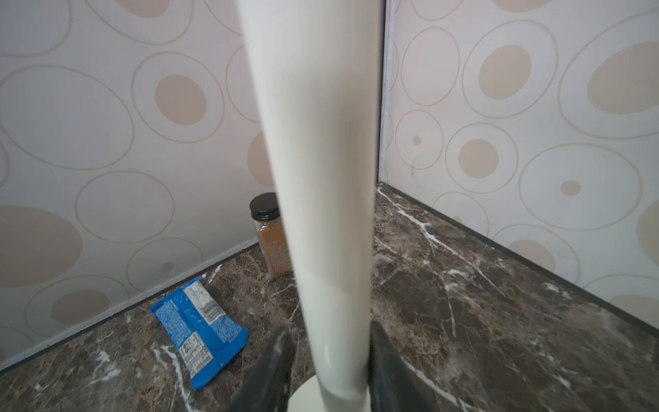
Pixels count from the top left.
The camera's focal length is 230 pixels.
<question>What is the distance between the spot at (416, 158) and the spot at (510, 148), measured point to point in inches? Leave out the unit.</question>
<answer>6.0</answer>
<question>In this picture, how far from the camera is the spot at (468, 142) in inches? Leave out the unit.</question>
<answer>14.2</answer>
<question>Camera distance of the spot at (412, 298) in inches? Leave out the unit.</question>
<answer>11.3</answer>
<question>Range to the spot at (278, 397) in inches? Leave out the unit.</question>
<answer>2.9</answer>
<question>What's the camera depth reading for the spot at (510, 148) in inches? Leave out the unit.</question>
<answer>12.6</answer>
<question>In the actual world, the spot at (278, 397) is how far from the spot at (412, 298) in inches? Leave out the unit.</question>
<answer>9.9</answer>
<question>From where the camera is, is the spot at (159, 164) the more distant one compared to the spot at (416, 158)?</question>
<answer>No.</answer>
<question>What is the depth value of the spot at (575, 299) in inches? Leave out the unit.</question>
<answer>10.6</answer>
